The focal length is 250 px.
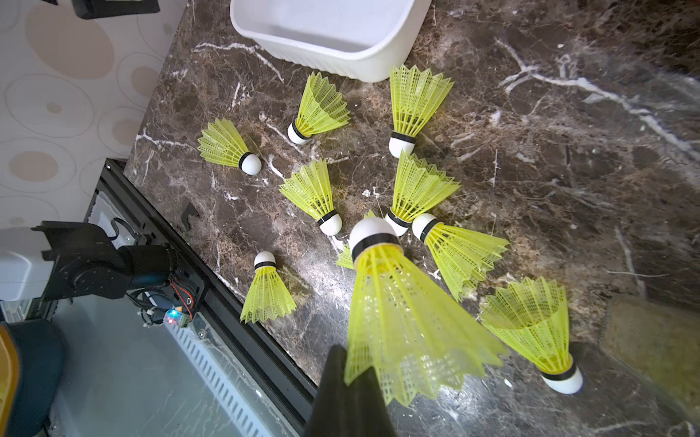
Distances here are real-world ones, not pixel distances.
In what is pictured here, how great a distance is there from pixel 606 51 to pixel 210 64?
52.3 centimetres

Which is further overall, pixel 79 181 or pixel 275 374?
pixel 79 181

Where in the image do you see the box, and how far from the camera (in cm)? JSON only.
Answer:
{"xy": [341, 56], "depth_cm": 24.4}

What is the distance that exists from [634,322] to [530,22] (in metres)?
0.255

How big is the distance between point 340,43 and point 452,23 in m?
0.135

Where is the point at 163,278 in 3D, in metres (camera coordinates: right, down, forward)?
(-0.297, 0.092, 0.393)

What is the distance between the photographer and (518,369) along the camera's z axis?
0.221 metres

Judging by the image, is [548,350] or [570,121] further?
[570,121]

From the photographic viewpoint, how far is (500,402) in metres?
0.225

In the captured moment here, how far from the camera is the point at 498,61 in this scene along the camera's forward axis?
24.5 cm

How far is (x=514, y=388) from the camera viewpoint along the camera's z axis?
8.71 inches

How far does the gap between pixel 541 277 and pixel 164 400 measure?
55.4 centimetres

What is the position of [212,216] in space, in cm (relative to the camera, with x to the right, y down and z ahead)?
(-21.9, -0.1, 39.3)

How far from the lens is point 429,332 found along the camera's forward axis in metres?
0.084

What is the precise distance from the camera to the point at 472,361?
0.079m

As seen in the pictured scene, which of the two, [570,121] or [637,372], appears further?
[570,121]

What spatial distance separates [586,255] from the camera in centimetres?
20.9

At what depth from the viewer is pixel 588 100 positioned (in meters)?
0.216
